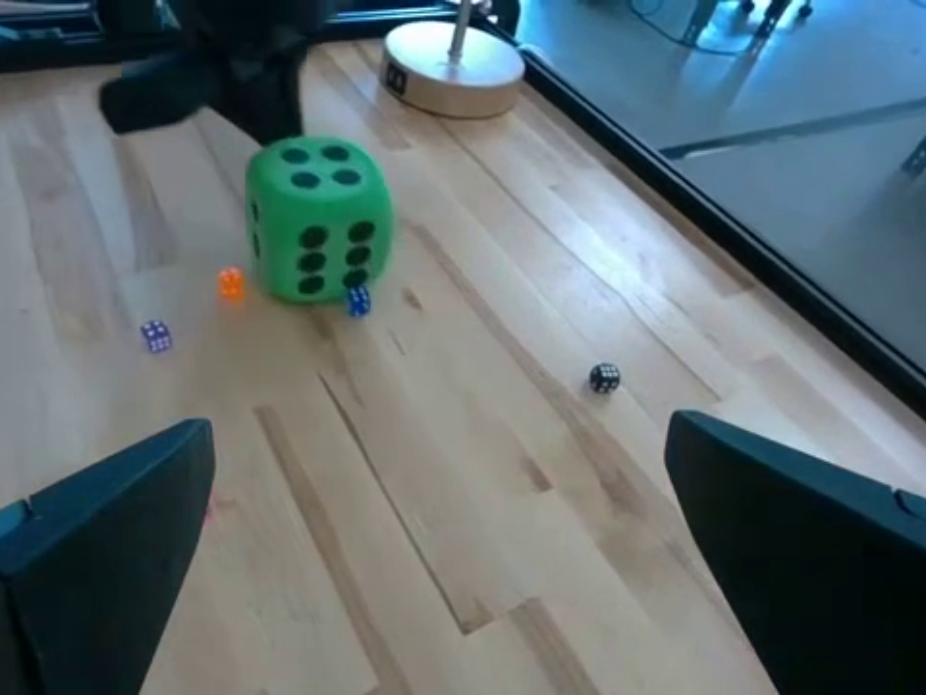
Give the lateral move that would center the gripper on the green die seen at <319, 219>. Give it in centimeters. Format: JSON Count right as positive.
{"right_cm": -5.3}
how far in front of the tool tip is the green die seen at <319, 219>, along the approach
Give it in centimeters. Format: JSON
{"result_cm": 24.6}
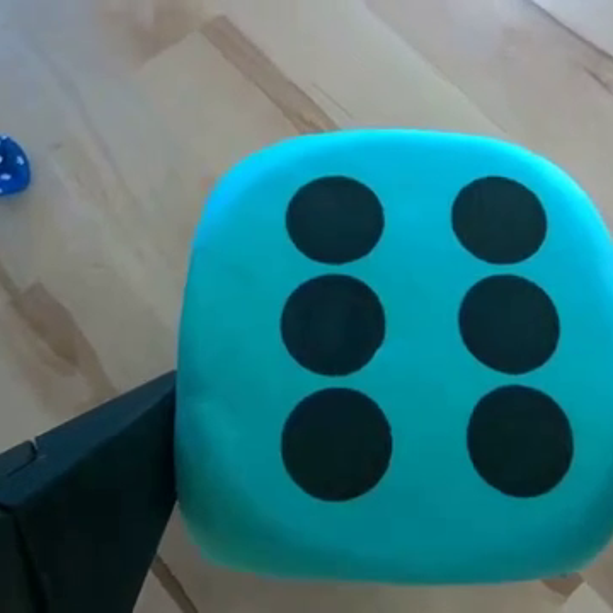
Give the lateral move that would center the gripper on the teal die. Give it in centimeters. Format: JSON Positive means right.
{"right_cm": -0.3}
